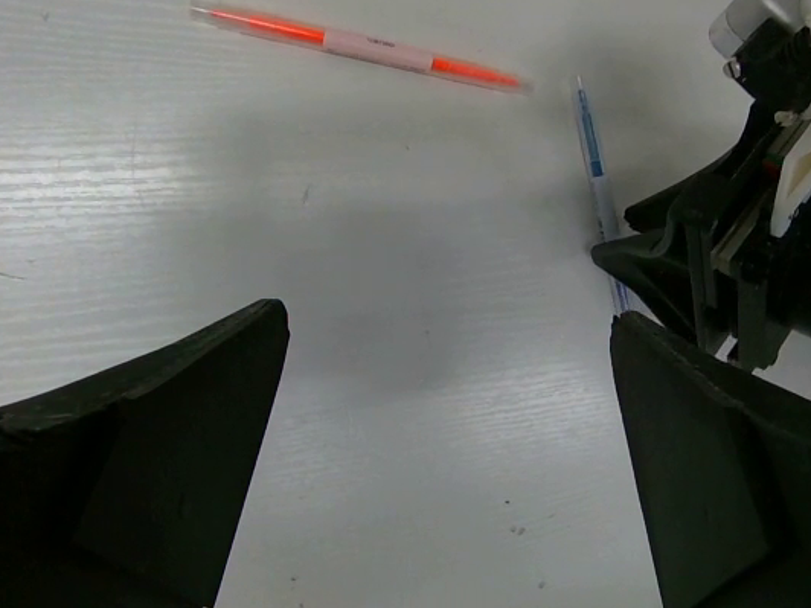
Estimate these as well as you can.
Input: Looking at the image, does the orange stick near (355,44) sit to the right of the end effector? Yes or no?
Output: no
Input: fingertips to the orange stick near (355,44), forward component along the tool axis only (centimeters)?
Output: 14.8 cm
